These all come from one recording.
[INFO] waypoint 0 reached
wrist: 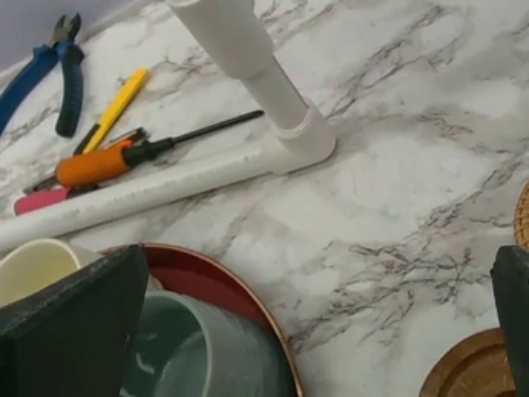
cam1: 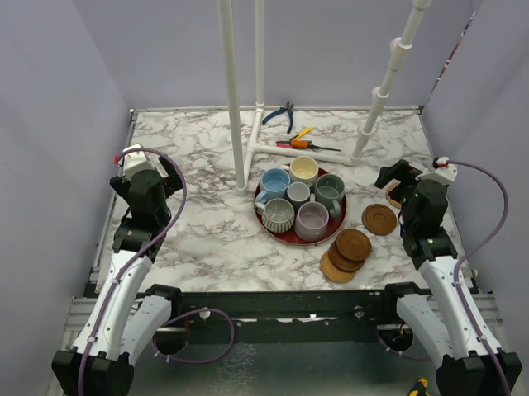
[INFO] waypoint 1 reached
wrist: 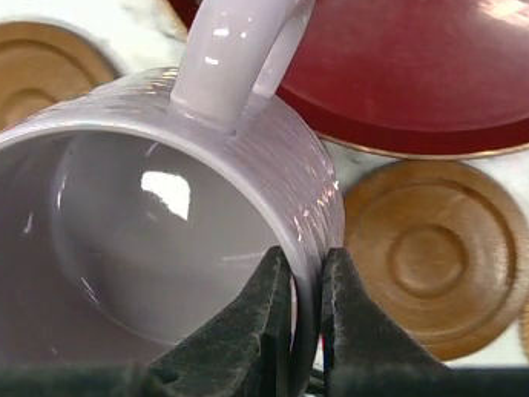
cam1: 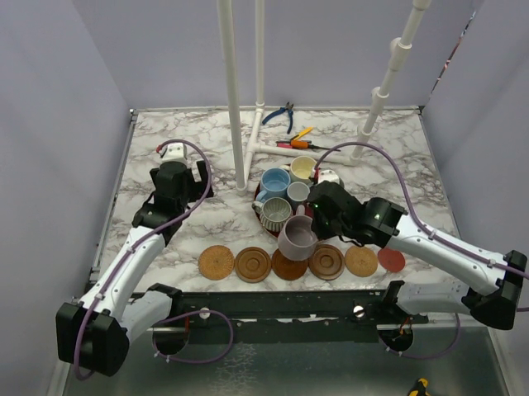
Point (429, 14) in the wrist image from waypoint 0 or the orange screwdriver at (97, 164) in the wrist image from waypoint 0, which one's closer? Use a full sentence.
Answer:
Depth-wise, of the orange screwdriver at (97, 164) in the wrist image from waypoint 0 and point (429, 14) in the wrist image from waypoint 0, the nearer is point (429, 14) in the wrist image from waypoint 0.
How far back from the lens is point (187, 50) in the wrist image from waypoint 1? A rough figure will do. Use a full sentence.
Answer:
Measured from the camera, point (187, 50) in the wrist image from waypoint 1 is 13 centimetres away.
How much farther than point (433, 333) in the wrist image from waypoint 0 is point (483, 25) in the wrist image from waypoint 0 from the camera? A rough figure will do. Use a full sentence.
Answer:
Point (483, 25) in the wrist image from waypoint 0 is farther from the camera than point (433, 333) in the wrist image from waypoint 0 by 7 centimetres.
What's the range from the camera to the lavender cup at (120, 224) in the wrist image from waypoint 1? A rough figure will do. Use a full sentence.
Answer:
The distance from the camera to the lavender cup at (120, 224) in the wrist image from waypoint 1 is 19 centimetres.
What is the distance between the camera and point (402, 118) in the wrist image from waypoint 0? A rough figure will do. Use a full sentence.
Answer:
The distance between the camera and point (402, 118) in the wrist image from waypoint 0 comes out to 42 centimetres.
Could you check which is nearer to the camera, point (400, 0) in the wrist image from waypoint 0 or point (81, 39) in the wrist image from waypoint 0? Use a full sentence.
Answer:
In the comparison between point (400, 0) in the wrist image from waypoint 0 and point (81, 39) in the wrist image from waypoint 0, the closer to the camera is point (400, 0) in the wrist image from waypoint 0.
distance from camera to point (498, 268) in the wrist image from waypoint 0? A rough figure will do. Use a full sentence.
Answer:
Point (498, 268) in the wrist image from waypoint 0 has a depth from the camera of 14 centimetres.
